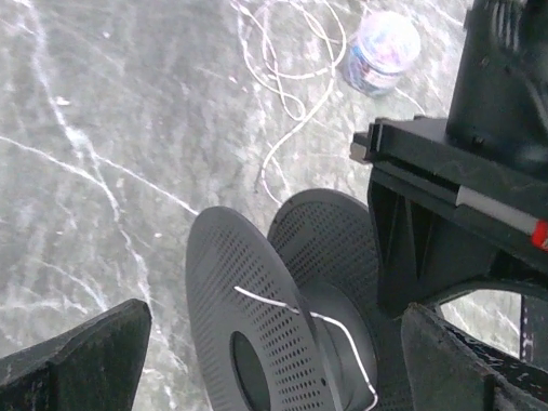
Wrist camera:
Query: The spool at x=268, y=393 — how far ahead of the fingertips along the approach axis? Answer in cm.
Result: 1.7 cm.
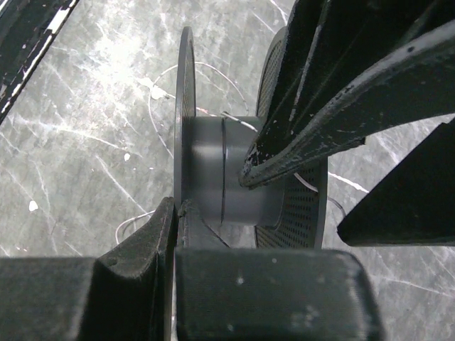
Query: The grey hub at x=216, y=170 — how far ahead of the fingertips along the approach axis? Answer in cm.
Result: 3.6 cm.
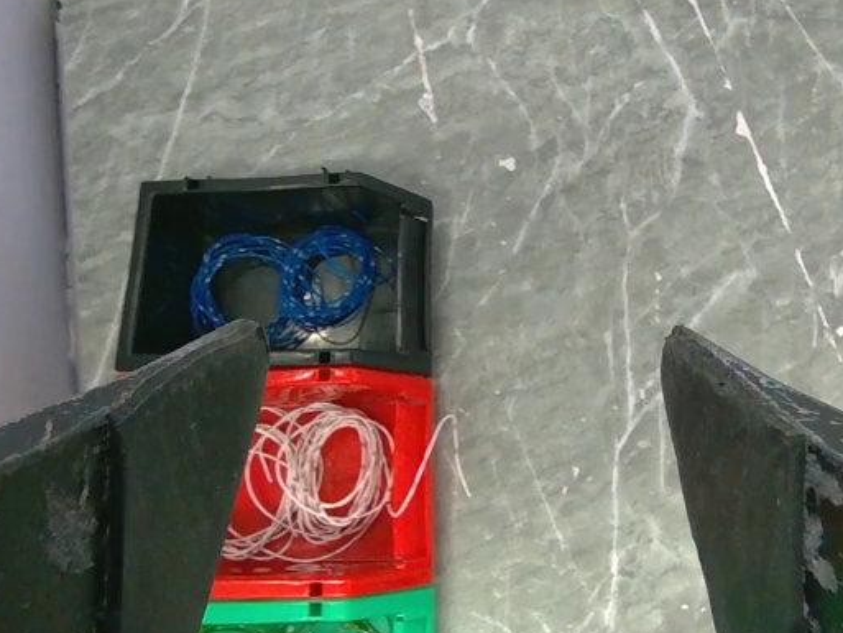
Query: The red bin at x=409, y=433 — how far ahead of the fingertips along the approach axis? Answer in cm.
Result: 10.6 cm.
